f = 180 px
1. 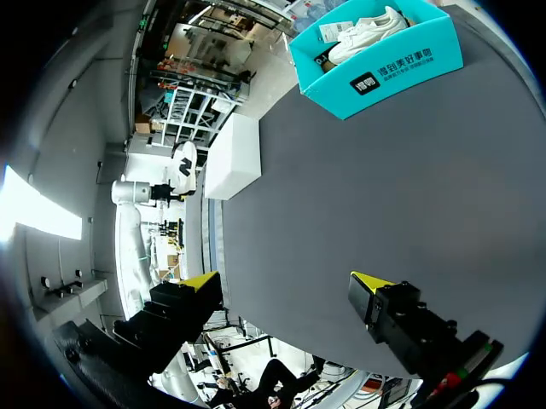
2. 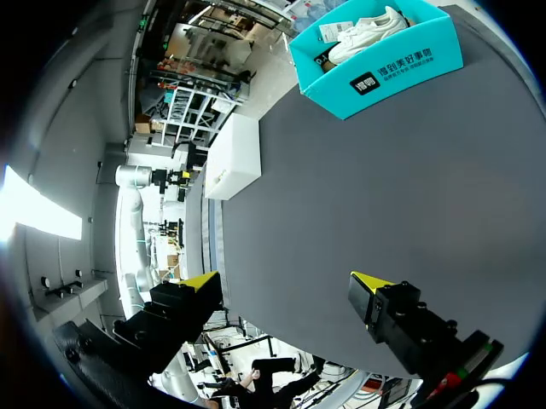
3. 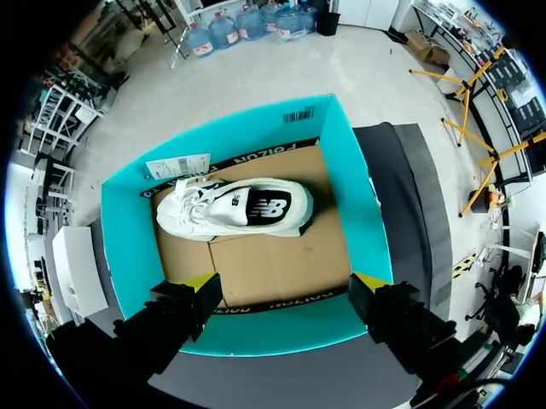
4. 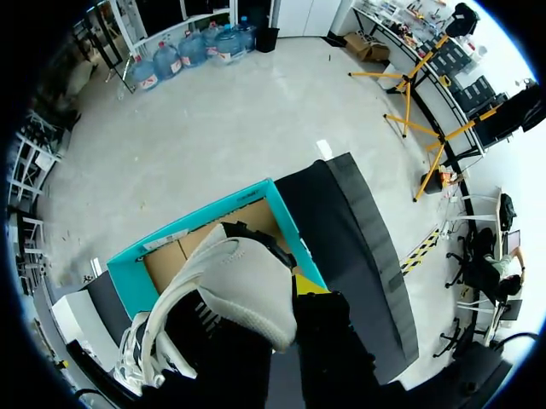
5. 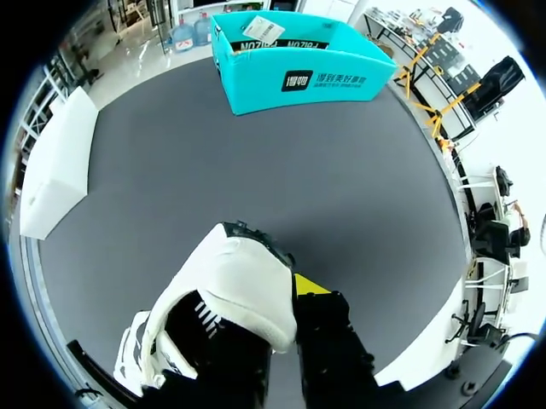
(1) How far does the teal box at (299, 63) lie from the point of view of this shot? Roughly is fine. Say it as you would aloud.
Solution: Twenty-three centimetres
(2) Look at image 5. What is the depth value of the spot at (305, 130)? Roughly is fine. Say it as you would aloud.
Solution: Thirty-five centimetres
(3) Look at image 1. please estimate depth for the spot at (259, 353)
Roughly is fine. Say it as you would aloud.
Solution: Two hundred ten centimetres
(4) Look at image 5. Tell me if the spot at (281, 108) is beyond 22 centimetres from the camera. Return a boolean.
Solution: True
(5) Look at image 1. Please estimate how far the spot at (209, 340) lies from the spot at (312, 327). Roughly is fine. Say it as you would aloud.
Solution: One hundred ninety-five centimetres
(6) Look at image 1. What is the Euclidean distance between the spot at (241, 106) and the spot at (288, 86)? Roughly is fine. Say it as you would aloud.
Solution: One hundred fifty centimetres
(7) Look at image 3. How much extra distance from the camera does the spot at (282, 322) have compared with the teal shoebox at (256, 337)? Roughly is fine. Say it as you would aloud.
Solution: Three centimetres
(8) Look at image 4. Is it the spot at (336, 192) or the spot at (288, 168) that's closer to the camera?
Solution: The spot at (336, 192)
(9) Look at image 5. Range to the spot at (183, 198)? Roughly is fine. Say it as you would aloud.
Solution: Twenty-seven centimetres
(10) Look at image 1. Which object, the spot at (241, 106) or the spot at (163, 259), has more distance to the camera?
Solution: The spot at (163, 259)
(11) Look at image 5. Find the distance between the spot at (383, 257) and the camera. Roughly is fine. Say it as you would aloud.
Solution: Thirty-two centimetres
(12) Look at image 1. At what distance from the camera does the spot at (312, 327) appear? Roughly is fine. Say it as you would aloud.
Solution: Forty-six centimetres
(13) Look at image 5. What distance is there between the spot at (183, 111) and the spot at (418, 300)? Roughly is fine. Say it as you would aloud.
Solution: Seventy-three centimetres
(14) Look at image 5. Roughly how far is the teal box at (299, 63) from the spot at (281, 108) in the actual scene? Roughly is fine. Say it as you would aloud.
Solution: Twelve centimetres
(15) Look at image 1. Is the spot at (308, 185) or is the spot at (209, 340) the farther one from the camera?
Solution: The spot at (209, 340)
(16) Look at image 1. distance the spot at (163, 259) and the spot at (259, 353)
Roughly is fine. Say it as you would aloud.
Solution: Three hundred twenty-one centimetres
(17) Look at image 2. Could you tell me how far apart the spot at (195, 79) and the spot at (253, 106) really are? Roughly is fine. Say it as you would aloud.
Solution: One hundred twenty-six centimetres
